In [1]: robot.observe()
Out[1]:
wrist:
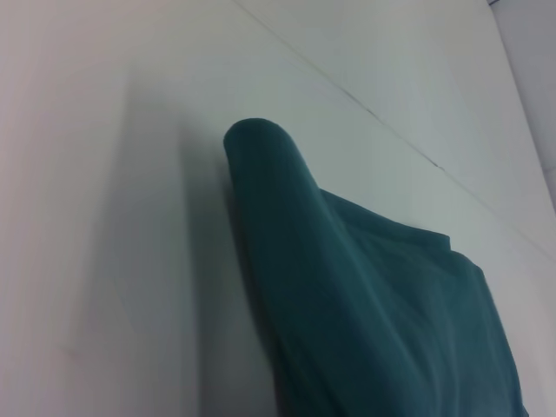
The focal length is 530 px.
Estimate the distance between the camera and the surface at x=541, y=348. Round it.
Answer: 57 cm
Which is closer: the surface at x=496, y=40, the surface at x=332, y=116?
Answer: the surface at x=332, y=116
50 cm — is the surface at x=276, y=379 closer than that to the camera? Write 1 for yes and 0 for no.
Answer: 1
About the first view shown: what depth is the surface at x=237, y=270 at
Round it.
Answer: 25 cm
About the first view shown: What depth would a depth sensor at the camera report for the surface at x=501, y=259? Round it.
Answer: 57 cm
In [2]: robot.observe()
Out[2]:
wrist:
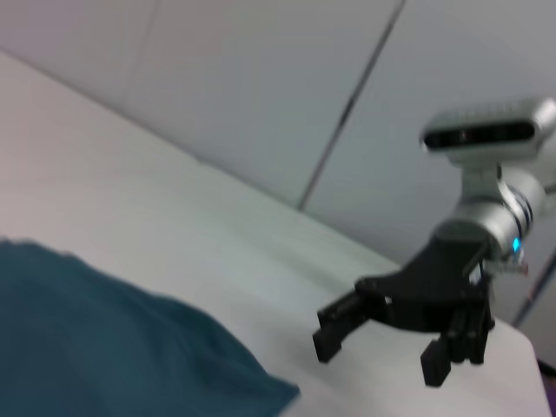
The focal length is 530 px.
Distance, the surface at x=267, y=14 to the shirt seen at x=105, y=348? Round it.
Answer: 66 cm
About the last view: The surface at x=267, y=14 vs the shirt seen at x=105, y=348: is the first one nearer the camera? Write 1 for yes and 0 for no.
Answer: 0
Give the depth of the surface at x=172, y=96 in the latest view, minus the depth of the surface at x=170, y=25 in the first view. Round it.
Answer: 67 cm
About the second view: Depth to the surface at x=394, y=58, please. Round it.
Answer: 79 cm
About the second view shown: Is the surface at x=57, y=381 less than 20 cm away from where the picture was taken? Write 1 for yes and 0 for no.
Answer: 0
